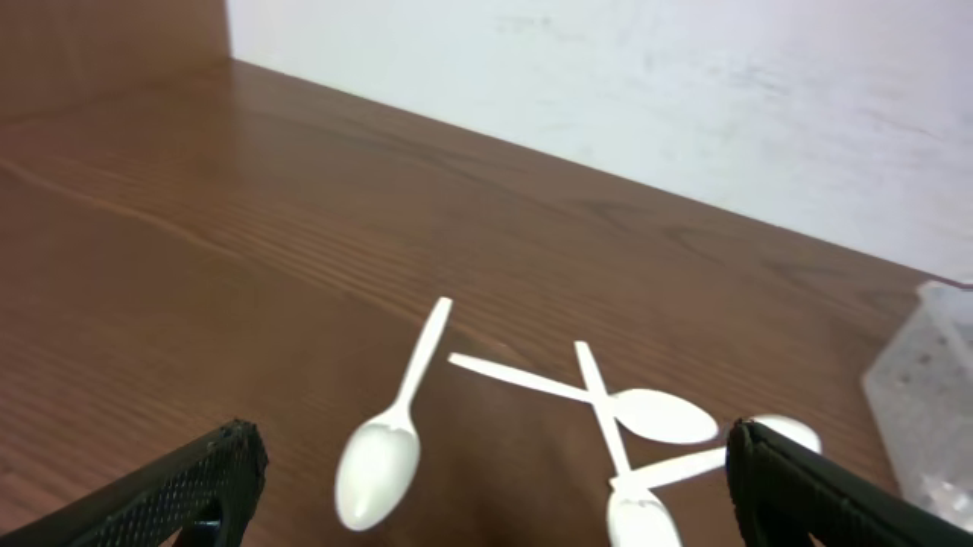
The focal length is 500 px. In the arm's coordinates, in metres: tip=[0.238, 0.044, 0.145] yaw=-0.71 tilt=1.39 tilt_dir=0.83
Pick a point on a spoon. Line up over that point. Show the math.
Spoon: at (380, 456)
Going straight down, the gripper lands: below the picture
Error right in the picture: about -0.025 m
Error up in the picture: about 0.089 m
Picture right, in the arm's axes = (cos(yaw), sin(yaw)) = (cos(-0.71), sin(-0.71)) = (0.758, -0.652)
Picture up, in the arm's axes = (-sin(yaw), cos(yaw)) = (0.652, 0.758)
Move = error right * picture right + error up * picture up = -0.025 * (0.758, -0.652) + 0.089 * (0.652, 0.758) = (0.039, 0.084) m
New position = tip + move = (0.238, 0.044) + (0.039, 0.084) = (0.277, 0.128) m
Distance to move = sqrt(0.039^2 + 0.084^2) = 0.093 m
Lined up to begin with (within 0.02 m)? 0.093 >= 0.02, so no
